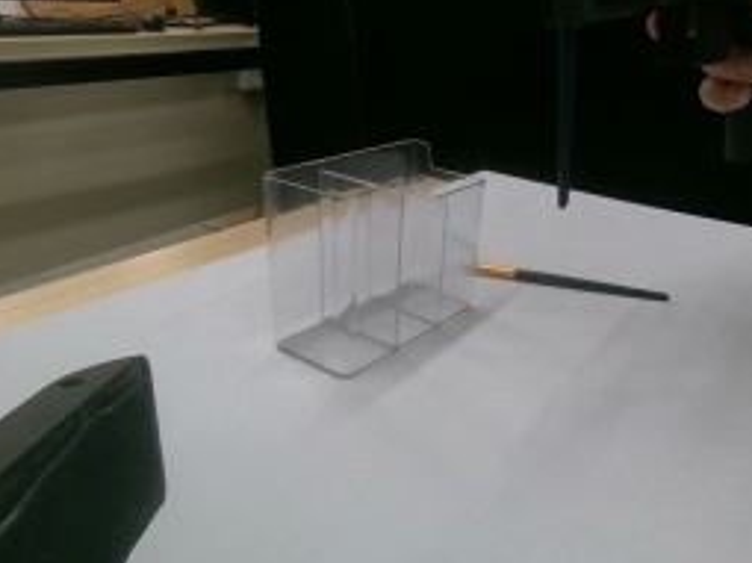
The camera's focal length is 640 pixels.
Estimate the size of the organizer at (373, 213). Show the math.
True size ≈ 12.6 cm
Edges: (370, 147), (386, 356)
Apparent size = sqrt((386 - 370)^2 + (356 - 147)^2) = 210 px
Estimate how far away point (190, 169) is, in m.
1.743
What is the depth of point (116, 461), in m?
0.074
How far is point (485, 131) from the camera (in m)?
1.250
